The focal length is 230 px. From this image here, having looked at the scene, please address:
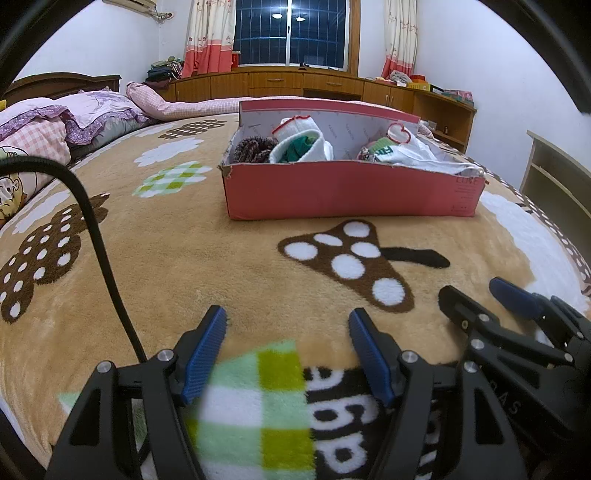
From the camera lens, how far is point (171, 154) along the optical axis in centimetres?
37.8

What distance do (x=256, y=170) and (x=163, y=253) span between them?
9.0 centimetres

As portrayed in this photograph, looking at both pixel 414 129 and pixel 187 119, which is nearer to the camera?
pixel 414 129

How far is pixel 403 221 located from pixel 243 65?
2851mm

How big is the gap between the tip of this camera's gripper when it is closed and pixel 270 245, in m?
0.048

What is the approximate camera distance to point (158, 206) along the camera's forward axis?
201mm

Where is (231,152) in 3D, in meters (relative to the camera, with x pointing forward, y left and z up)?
(0.191, 0.050, 0.093)

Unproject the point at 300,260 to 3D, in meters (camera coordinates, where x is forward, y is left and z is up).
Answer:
(0.144, -0.009, -0.005)

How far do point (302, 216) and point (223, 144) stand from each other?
0.309 meters

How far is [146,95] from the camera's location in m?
0.781

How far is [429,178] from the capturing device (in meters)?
0.162

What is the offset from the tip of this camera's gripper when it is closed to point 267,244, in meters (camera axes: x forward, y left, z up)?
(0.025, 0.012, 0.040)

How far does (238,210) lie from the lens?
173mm

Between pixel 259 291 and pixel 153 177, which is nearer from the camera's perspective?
pixel 259 291

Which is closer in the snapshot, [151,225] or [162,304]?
[162,304]

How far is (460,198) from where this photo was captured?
0.180 m

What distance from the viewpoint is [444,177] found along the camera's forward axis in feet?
0.532

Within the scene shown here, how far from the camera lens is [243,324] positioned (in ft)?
0.359

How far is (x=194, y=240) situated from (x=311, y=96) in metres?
2.270

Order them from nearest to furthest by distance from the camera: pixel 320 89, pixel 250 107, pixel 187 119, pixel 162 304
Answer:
pixel 162 304, pixel 250 107, pixel 187 119, pixel 320 89

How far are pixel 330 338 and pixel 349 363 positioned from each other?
1.6 centimetres

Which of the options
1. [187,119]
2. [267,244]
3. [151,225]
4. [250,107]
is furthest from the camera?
[187,119]

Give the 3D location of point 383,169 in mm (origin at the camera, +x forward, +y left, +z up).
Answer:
(155, -75, 64)

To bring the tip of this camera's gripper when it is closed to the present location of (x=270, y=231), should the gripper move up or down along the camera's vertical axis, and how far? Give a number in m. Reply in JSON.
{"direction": "up", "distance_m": 0.051}

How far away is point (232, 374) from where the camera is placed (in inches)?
3.49

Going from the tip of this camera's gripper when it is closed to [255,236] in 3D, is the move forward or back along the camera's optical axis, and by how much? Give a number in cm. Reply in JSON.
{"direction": "forward", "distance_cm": 3.2}

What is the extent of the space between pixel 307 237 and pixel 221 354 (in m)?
0.100
